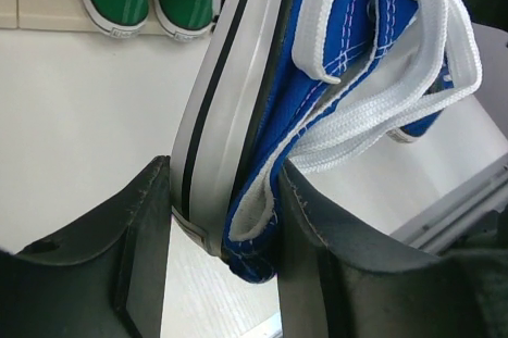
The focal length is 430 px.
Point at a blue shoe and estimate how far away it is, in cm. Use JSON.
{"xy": [318, 8], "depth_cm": 10.9}
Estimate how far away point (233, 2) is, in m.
0.127
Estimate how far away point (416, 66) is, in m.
0.134
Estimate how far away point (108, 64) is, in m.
0.497
